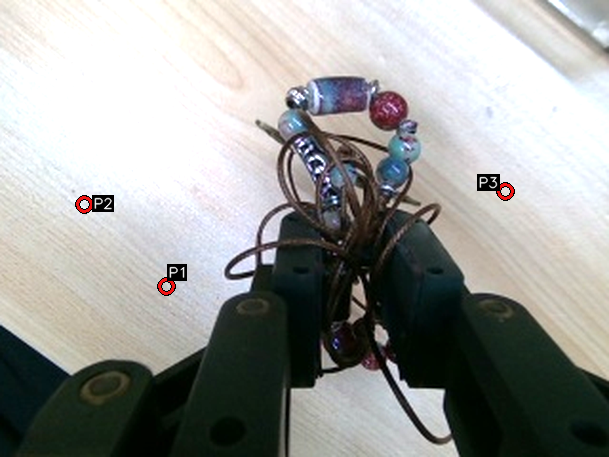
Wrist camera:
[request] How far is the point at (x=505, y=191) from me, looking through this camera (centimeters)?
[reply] about 14.9 cm
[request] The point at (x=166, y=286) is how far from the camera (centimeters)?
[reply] about 16.3 cm
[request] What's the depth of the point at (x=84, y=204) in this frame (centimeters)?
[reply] about 16.0 cm
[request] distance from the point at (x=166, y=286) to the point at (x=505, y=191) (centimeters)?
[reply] about 13.3 cm
